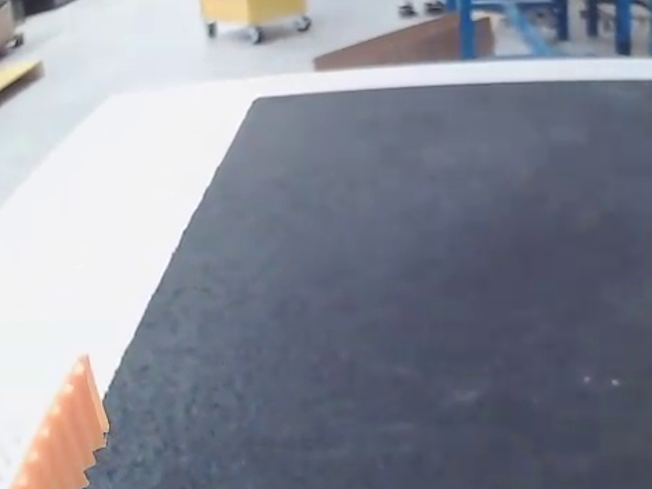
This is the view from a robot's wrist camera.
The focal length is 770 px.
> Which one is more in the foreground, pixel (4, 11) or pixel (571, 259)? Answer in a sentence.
Pixel (571, 259) is closest.
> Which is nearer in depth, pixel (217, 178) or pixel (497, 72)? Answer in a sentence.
The nearer one is pixel (217, 178).
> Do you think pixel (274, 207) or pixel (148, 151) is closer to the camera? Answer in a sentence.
Pixel (274, 207) is closest.
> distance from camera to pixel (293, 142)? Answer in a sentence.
That's 80.7 cm.
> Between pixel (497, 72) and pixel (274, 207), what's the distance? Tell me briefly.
Around 45.9 cm, point to point.
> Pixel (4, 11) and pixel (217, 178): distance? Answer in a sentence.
It comes to 561.0 cm.
